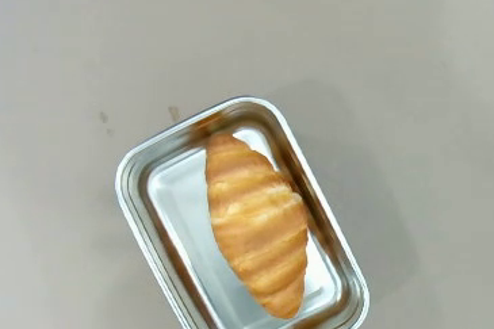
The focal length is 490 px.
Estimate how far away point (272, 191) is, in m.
0.346
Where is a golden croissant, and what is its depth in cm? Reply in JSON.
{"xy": [257, 224], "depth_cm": 33.7}
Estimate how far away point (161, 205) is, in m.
0.371
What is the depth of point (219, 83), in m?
0.373
